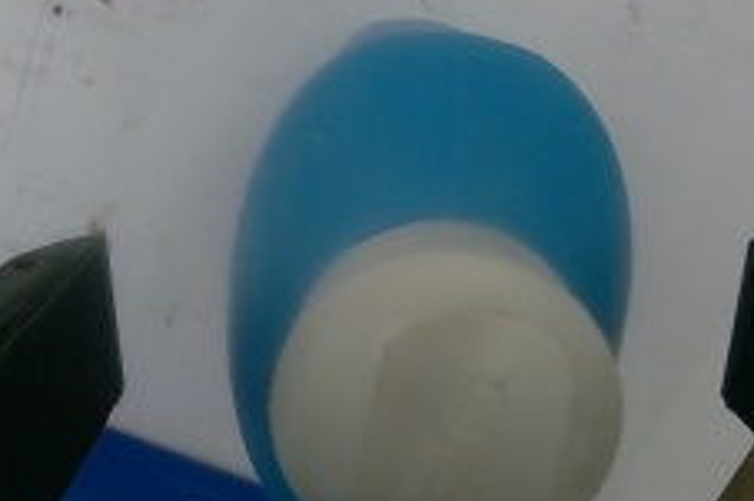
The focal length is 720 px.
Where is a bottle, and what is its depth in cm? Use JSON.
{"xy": [433, 257], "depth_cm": 6.4}
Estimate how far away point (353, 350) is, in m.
0.061
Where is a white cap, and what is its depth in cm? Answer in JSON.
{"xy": [450, 393], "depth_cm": 5.6}
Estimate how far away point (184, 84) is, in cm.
24.5
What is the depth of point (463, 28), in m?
0.238
